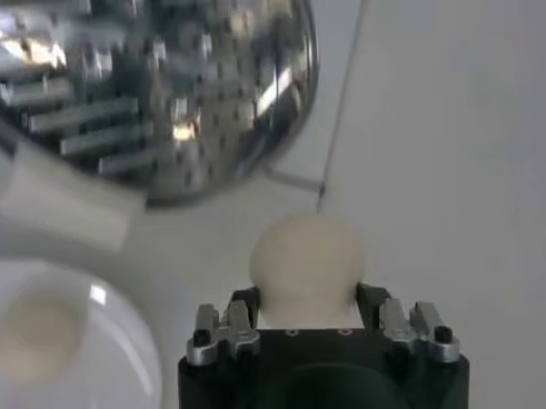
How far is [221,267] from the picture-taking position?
20.55 inches

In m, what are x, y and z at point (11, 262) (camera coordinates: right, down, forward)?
(-0.267, 0.060, 0.391)

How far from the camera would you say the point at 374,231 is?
62.0cm

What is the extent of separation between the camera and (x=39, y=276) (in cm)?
40.3

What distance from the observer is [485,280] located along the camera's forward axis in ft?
2.39

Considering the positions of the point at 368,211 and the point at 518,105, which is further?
the point at 518,105

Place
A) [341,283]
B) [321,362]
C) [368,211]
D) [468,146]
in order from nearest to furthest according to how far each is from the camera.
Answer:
[321,362]
[341,283]
[368,211]
[468,146]

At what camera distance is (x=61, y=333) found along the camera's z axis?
0.41m

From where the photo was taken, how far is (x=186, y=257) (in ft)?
1.63

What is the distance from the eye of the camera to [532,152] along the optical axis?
80.5 cm

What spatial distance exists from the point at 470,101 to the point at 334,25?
1.062ft

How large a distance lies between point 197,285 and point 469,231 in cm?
55.0

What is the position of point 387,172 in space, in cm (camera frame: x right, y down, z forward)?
(20.3, -5.6, 64.3)

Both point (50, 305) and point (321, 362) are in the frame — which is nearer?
point (321, 362)

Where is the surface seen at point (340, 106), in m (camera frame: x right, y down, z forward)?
(0.119, -0.171, 0.639)

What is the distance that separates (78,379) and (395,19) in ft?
2.41

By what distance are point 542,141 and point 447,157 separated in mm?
306

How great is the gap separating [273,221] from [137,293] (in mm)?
217

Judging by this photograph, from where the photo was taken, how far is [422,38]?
684 mm

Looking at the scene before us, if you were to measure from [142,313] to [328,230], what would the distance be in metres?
0.32

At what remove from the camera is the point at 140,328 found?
443 mm

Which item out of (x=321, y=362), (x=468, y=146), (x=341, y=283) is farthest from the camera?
(x=468, y=146)

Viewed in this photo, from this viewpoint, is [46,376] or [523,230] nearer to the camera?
[46,376]
